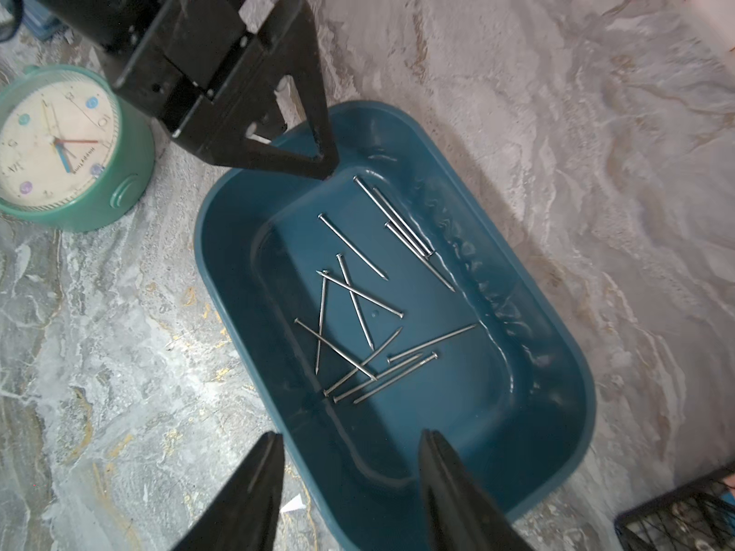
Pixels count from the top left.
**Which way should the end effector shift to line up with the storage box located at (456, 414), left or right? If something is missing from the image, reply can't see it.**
right

